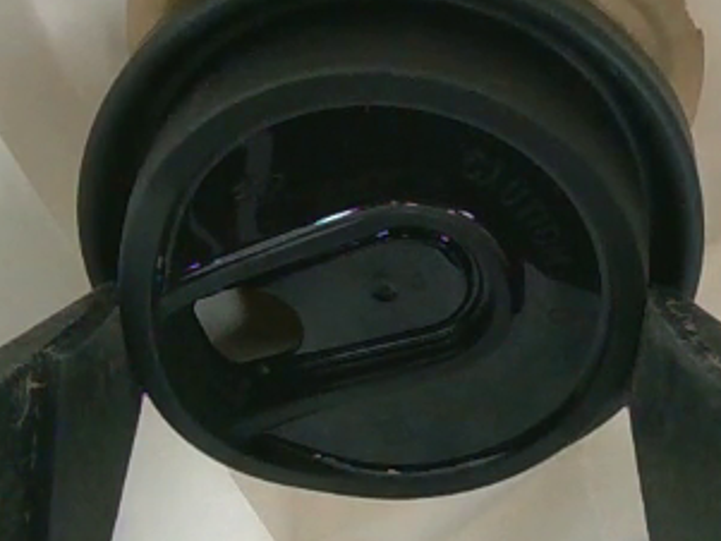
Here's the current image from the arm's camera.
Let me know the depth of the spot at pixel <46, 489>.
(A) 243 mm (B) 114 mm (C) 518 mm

(B) 114 mm

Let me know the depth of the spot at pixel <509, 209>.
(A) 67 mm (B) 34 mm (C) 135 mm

(C) 135 mm

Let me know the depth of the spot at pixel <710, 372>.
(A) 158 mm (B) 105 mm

(B) 105 mm

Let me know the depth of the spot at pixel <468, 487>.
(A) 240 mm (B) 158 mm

(B) 158 mm

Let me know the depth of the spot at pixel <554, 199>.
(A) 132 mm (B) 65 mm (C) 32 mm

(A) 132 mm

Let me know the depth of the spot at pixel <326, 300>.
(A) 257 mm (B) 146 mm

(B) 146 mm

